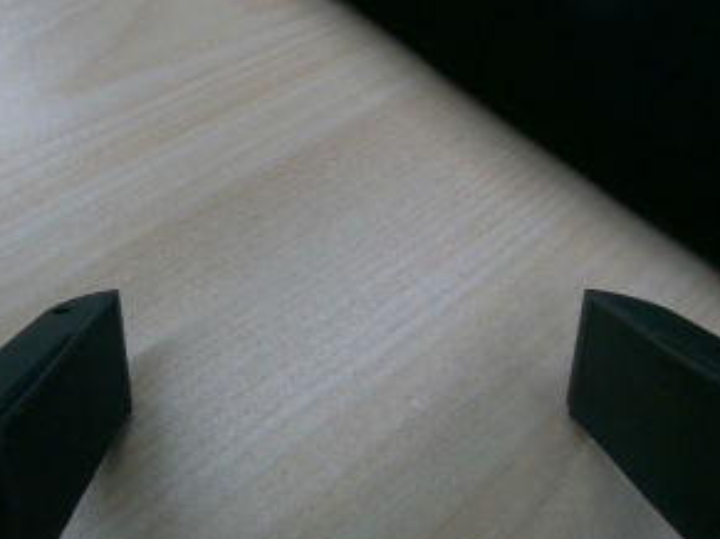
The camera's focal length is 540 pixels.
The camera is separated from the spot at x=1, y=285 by 11.2 centimeters.
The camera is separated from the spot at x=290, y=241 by 12.7 centimeters.
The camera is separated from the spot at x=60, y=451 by 6.6 centimeters.
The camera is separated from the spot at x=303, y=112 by 14.8 centimeters.
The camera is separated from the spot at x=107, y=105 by 14.2 centimeters.
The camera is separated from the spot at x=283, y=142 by 14.2 centimeters.
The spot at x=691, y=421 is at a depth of 7.2 centimeters.
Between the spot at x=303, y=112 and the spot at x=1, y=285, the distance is 8.7 centimeters.
